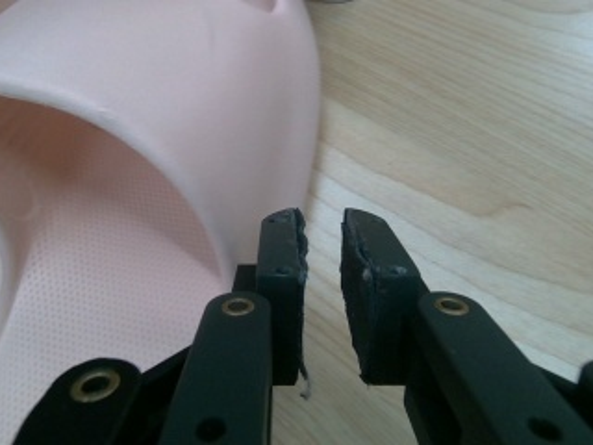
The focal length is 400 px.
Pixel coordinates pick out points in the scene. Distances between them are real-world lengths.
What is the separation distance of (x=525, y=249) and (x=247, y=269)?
0.106 meters

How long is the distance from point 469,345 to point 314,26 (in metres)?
0.164

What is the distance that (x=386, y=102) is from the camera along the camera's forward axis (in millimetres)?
168

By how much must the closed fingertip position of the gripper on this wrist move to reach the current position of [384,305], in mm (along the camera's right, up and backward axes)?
(10, -7, 36)

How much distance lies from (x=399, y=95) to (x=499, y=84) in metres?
0.040

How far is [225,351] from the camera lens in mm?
62

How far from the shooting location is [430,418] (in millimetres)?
68

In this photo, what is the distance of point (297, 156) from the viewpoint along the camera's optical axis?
15.2cm

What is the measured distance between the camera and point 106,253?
15.8cm

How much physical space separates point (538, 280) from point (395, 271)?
8.9 centimetres

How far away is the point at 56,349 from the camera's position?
15.0 centimetres

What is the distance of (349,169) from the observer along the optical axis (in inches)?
6.29

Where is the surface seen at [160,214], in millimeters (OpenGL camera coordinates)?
(-55, 3, -161)

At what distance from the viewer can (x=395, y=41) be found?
0.177m

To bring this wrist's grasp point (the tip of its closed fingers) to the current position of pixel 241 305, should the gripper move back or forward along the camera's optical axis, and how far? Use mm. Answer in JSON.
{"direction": "back", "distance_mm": 38}

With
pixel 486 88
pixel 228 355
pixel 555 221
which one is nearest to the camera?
pixel 228 355

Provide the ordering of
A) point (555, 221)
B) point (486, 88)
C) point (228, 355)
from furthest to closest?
point (486, 88) > point (555, 221) > point (228, 355)

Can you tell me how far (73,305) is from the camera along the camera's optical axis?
0.154 metres

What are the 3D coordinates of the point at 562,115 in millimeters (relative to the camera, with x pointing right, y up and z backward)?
(103, 41, -157)

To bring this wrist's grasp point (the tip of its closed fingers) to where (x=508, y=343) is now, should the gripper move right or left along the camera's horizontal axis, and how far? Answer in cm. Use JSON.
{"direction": "right", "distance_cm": 2.7}

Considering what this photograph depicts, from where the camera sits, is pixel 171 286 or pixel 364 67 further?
pixel 364 67

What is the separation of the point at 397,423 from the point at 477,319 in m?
0.077

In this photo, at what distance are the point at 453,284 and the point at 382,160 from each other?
54 millimetres

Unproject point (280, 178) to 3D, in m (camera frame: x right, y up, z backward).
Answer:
(-0.005, 0.015, -0.135)

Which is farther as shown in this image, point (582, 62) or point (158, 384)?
point (582, 62)

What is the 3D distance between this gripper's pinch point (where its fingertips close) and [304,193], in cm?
4.9

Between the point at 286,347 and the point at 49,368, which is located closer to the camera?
the point at 286,347
